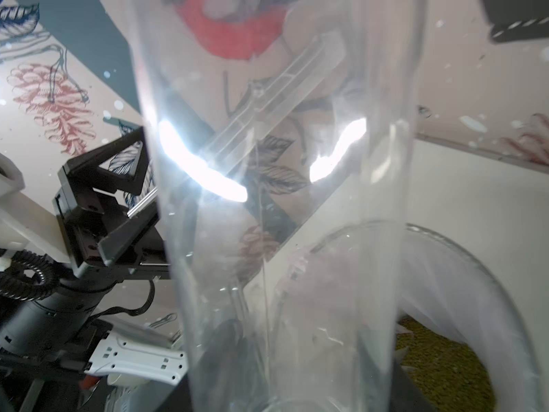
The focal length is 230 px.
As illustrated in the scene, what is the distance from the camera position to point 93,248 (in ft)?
0.684

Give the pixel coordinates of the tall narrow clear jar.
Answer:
(283, 179)

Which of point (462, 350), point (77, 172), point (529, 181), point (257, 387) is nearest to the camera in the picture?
point (257, 387)

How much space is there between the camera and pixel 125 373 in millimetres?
462

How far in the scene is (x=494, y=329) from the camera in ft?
0.614

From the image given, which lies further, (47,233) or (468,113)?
(468,113)

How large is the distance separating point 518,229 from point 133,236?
1.965 feet

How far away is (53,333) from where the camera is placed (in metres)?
0.239

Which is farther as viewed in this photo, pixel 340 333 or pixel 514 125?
pixel 514 125

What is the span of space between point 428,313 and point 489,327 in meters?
0.149

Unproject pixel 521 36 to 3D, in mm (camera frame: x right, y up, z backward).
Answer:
(283, 181, -238)

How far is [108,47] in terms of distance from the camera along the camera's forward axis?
490 mm

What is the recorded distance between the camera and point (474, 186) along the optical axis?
0.486 metres

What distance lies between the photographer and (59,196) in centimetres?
23.0

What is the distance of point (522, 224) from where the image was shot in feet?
1.290

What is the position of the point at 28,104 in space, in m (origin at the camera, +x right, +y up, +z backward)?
(-0.473, 0.184, -0.487)

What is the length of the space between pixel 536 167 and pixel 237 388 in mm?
690

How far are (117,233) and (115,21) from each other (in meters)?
0.501
